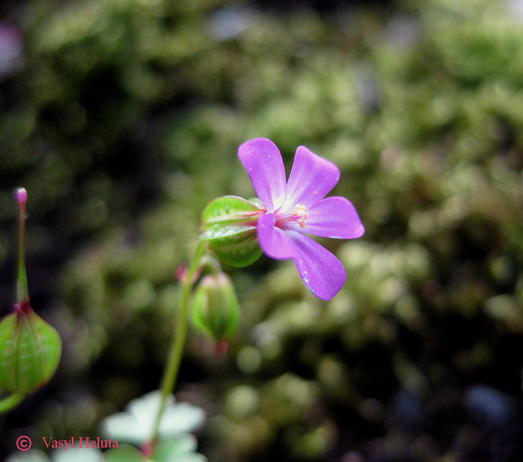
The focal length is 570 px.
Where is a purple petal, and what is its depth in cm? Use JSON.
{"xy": [331, 220], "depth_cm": 4.2}
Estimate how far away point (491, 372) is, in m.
0.068
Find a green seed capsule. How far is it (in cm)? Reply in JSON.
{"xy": [232, 230], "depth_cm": 4.1}
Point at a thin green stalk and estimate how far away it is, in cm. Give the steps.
Location: (178, 340)
Opposite edges: (152, 446), (200, 241)
Apparent size = √((200 - 152)² + (446 - 241)²) = 211 px
Real size ≈ 1.9 cm
Distance = focal length · real size / apparent size = 570 · 1.9 / 211 = 5.1 cm
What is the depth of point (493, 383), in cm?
6.8
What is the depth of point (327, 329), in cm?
7.5
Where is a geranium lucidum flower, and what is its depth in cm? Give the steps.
Location: (300, 211)
Opposite edges: (264, 138), (338, 290)
Apparent size = √((338 - 264)² + (290 - 138)²) = 169 px
Real size ≈ 1.2 cm
Distance = focal length · real size / apparent size = 570 · 1.2 / 169 = 4.0 cm
